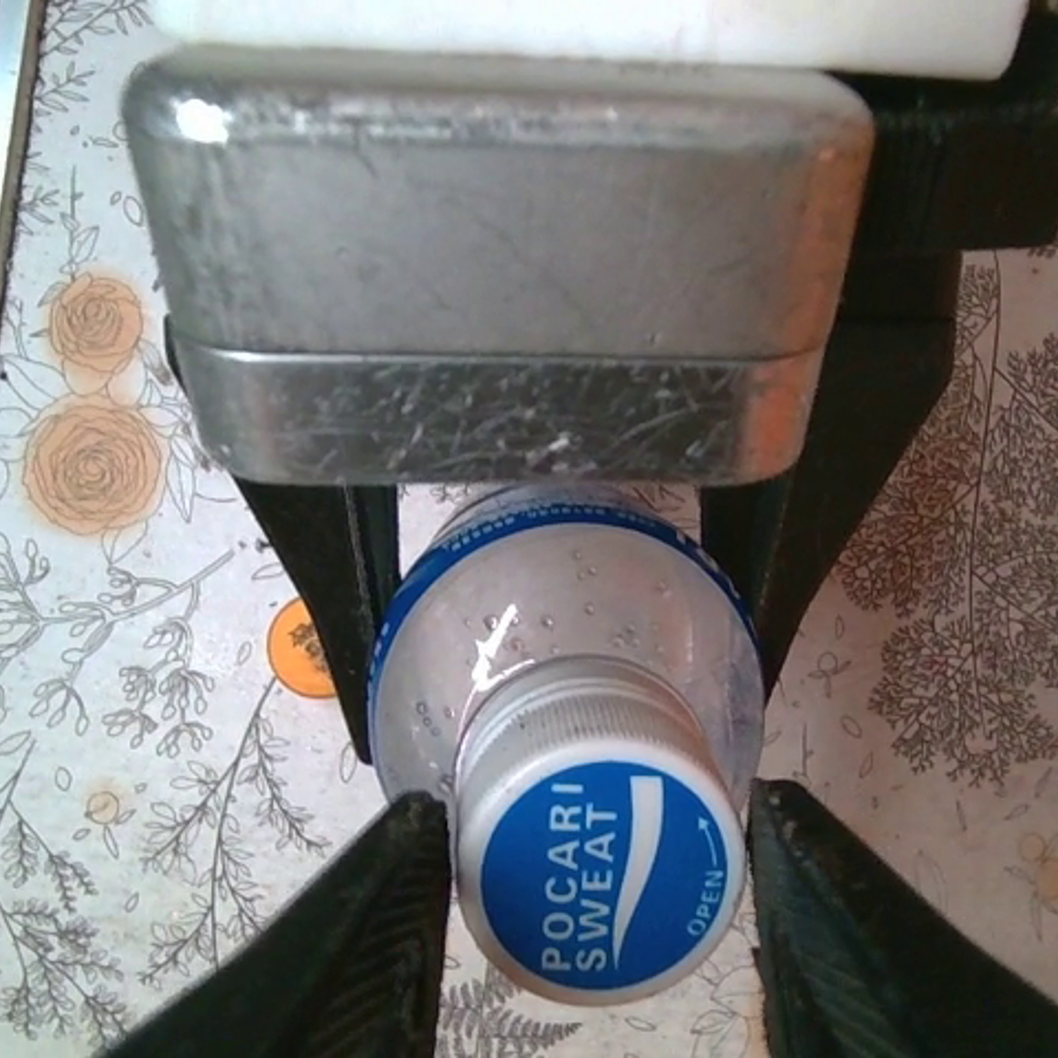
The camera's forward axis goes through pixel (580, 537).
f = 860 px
[request] Determine the vector, in inches, from the camera's origin to the Pocari Sweat bottle, with components along x right, y down, z forward.
[reply] -0.1, 0.7, 3.9
[request] In inches, what is the displacement from the camera's optical center to the blue label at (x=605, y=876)? Use the axes x right, y down, z forward.
[reply] 0.1, 1.4, 3.5
